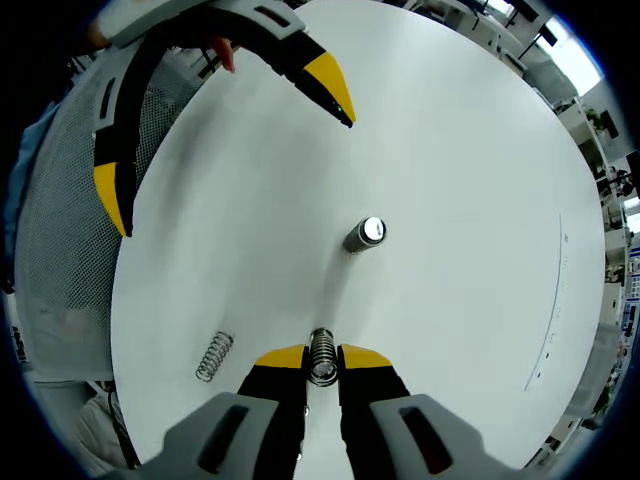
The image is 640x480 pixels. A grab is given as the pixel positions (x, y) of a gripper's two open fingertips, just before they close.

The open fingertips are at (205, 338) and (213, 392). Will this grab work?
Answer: No

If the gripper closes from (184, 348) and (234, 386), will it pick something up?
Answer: Yes

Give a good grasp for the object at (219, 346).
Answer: [[183, 347], [240, 382]]

